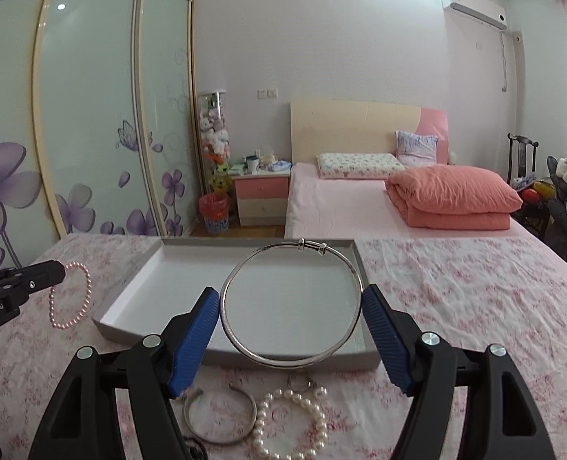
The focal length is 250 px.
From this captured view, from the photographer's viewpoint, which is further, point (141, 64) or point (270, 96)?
point (270, 96)

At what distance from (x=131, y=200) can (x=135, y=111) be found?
0.571 meters

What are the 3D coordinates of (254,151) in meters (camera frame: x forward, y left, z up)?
(2.239, 0.272, 0.720)

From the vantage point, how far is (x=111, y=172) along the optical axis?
1.136 meters

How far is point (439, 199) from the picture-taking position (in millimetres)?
990

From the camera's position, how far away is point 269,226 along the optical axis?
2.142 metres

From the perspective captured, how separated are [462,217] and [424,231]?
0.219 meters

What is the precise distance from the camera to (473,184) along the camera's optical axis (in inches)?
38.40

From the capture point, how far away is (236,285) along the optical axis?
0.343 m

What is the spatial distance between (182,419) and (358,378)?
171mm

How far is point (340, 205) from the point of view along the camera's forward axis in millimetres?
1365

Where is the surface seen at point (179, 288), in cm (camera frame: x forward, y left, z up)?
(33.9, 15.2, -8.5)

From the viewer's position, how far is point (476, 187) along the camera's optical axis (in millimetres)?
963

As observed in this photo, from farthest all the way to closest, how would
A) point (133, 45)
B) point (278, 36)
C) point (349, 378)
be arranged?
point (278, 36)
point (133, 45)
point (349, 378)

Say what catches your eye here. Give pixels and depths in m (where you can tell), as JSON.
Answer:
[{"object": "white pearl bracelet", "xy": [290, 425]}, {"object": "silver cuff", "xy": [221, 417], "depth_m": 0.174}, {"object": "large silver bangle", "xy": [292, 302]}, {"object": "tray", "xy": [129, 299], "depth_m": 0.309}, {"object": "small ring", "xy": [298, 384]}]

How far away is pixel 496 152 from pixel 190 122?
323.4cm

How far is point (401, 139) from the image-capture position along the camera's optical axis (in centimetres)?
190.2

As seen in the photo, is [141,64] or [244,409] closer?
[244,409]
